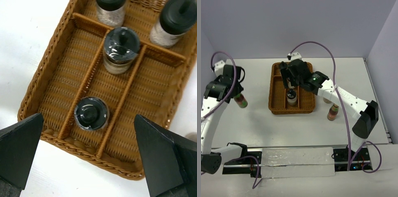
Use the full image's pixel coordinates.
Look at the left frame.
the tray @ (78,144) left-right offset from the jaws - Left 2.8 cm.
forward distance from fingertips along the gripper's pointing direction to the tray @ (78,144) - 6.6 cm.
